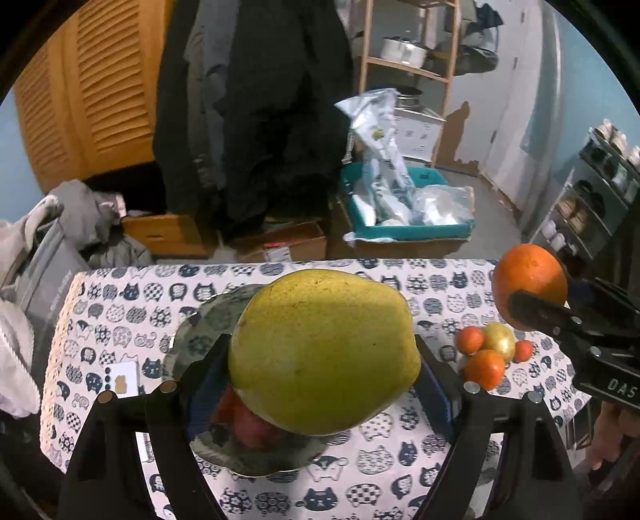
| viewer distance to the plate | 33.7 cm. |
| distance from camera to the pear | 7.1 cm. |
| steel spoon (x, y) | Steel spoon not found. |
